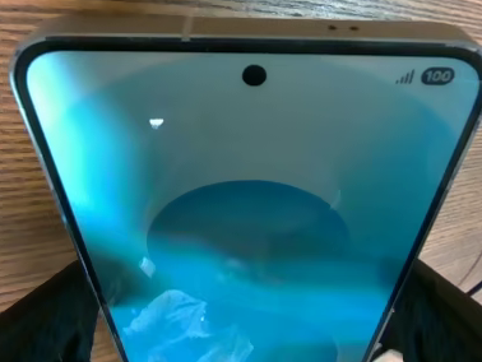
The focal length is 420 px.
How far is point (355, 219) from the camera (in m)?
0.07
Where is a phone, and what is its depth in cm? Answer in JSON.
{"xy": [251, 140], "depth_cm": 6.2}
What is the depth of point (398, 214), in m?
0.07
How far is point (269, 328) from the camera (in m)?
0.09
